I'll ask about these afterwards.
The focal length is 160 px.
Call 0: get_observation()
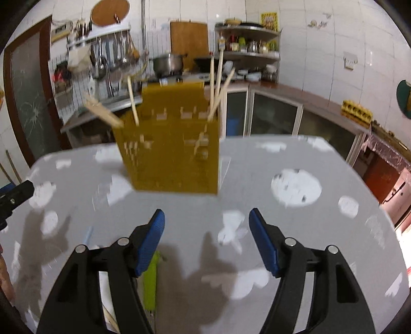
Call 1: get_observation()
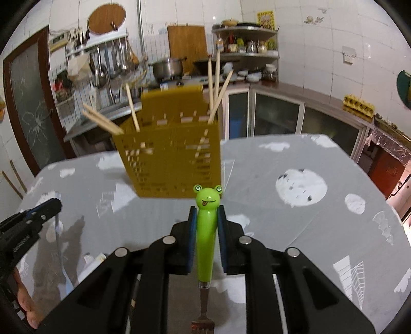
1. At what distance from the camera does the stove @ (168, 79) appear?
108.0 centimeters or so.
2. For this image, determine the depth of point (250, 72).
Close to 165.5 centimeters.
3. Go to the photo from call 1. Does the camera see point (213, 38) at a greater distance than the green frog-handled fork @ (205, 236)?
Yes
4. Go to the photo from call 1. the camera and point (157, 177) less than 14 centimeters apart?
No
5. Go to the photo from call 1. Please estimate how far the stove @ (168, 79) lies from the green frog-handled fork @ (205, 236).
Best guess: 126.1 centimeters.
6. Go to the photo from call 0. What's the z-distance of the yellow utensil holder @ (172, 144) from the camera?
About 20.6 centimeters from the camera.
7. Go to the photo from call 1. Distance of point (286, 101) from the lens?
Depth: 105.1 centimeters.
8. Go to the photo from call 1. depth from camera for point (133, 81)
118.2 centimeters from the camera.
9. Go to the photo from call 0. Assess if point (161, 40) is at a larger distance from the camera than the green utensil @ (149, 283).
Yes
